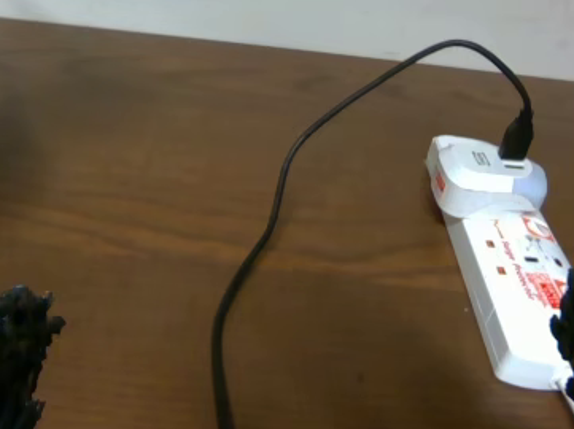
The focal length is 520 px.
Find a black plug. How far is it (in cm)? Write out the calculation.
Pixel: (517, 139)
Edge pixels: (510, 160), (527, 109)
Size in the image = sqrt((527 - 510)^2 + (160 - 109)^2) = 54 px
Real size ≈ 3.9 cm
Distance = focal length * real size / size in the image = 520 * 3.9 / 54 = 37.6 cm
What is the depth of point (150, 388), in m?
0.245
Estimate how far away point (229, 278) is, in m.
0.308
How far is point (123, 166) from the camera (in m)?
0.390
